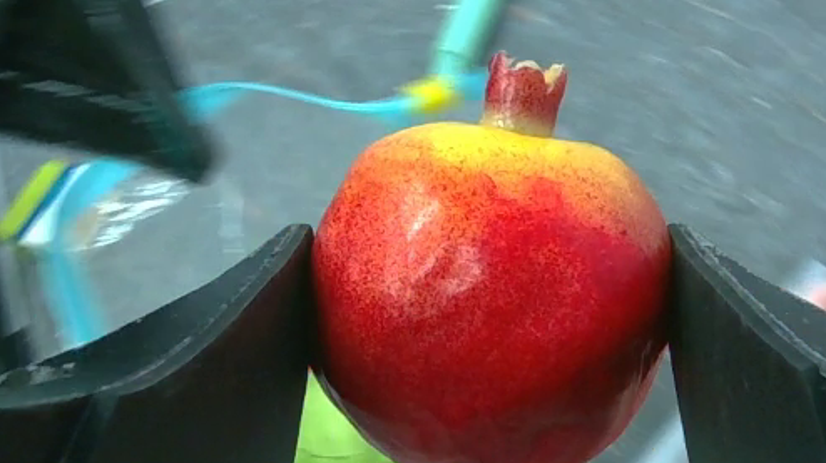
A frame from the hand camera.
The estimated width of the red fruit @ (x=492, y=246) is 65mm.
